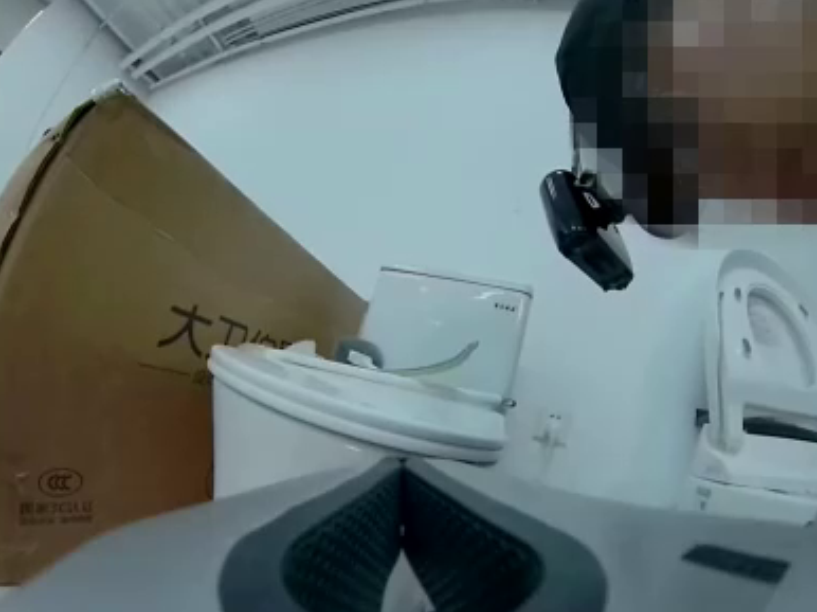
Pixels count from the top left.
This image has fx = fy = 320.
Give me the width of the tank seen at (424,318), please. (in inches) 13.1 inches.
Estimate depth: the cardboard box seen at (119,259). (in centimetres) 31.3 centimetres.
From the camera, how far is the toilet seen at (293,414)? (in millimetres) 210 millimetres.
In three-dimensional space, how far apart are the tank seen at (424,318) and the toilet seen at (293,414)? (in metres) 0.488 metres.
